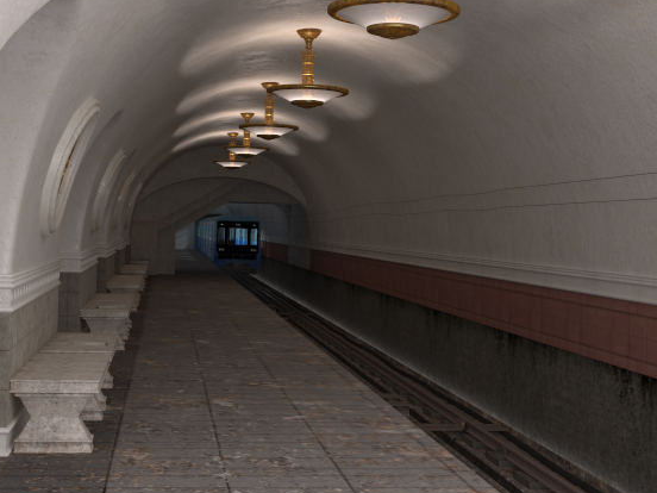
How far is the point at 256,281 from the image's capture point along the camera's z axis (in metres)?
49.5

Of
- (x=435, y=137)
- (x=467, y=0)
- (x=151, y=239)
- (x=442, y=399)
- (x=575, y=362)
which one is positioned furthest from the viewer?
(x=151, y=239)

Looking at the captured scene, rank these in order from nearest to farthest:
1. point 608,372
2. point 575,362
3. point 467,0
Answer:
point 467,0 → point 608,372 → point 575,362

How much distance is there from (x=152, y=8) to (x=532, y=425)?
7805mm

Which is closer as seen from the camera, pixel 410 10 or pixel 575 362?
pixel 410 10

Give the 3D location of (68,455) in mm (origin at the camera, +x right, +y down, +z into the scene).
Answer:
(-1781, 1429, 7222)

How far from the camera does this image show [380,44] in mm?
12975

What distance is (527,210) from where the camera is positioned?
518 inches

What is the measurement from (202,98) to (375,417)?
983cm

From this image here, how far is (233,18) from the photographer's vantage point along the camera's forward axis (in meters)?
11.0

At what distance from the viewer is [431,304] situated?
18.1 metres

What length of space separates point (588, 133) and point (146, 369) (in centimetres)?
530

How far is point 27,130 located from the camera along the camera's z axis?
6922 mm

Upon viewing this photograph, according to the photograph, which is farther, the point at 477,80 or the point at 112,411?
the point at 477,80

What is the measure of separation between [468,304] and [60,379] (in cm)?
953

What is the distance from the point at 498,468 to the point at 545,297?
2.16 m

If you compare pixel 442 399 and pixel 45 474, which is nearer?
pixel 45 474

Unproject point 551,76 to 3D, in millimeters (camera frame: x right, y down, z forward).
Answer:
(2206, -1680, 10483)

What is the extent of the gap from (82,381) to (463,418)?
7535 mm

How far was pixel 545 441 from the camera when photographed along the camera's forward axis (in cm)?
1300

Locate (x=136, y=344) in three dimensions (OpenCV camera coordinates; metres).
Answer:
(-2.54, 1.30, 13.92)

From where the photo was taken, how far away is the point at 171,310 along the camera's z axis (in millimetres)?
19701

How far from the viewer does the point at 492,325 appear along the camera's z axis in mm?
14811
